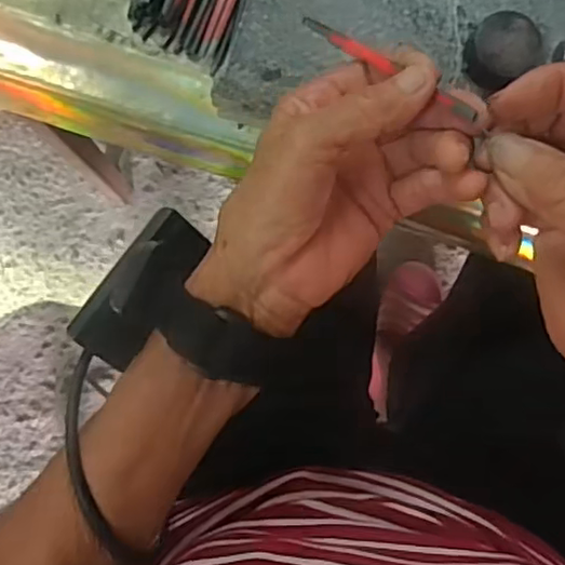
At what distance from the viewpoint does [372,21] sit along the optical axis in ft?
1.191

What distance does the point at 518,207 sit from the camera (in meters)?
0.235

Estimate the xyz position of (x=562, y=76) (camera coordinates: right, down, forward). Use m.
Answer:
(0.097, -0.072, 0.223)

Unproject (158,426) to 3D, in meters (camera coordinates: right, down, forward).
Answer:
(-0.050, 0.056, 0.266)

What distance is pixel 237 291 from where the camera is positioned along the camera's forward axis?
0.249 m

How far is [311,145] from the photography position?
0.769ft

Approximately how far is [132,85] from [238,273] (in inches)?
8.94

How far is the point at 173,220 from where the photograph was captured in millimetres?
287

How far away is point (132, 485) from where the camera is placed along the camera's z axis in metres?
0.270

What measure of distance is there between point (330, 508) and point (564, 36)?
0.964ft

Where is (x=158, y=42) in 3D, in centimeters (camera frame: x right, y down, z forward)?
(-7.9, -15.4, 41.0)

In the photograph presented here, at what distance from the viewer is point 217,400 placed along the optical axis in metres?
0.269

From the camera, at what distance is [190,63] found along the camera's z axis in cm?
41.3

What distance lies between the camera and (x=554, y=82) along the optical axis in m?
0.224
